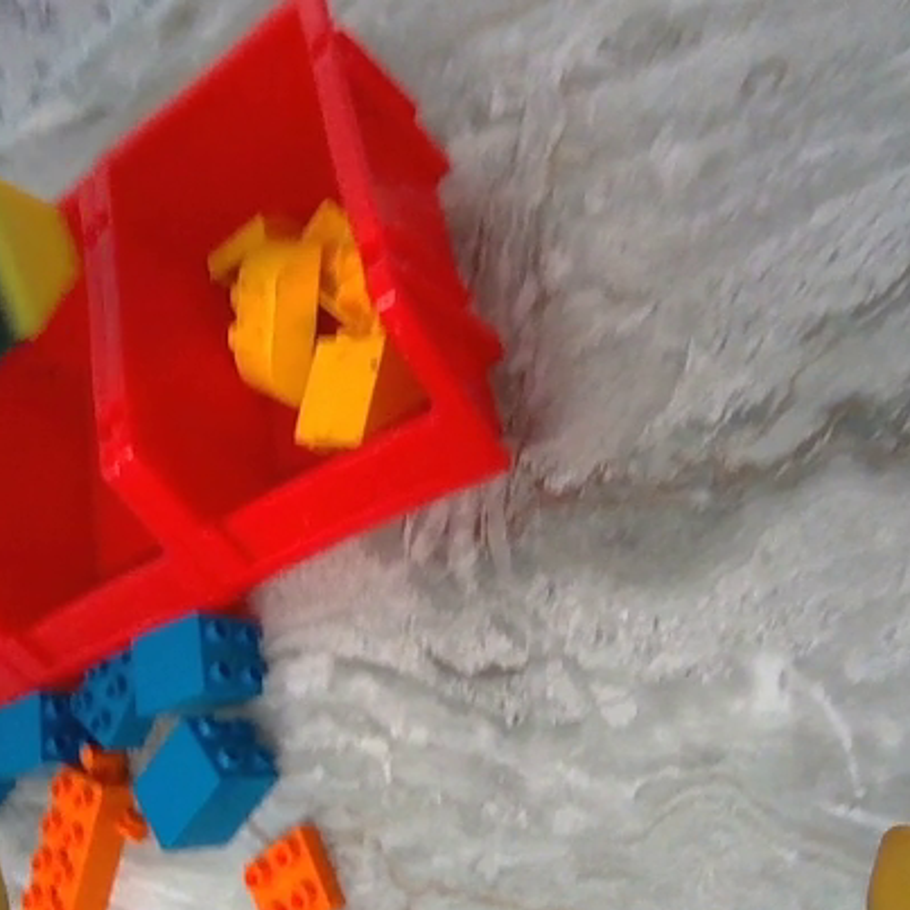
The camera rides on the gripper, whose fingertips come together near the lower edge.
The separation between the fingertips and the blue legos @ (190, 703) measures 0.260 metres.
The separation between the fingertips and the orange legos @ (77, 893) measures 0.324 metres.
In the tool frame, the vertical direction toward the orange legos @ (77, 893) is down.
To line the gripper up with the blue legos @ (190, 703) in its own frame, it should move 0.091 metres left and 0.127 metres down.
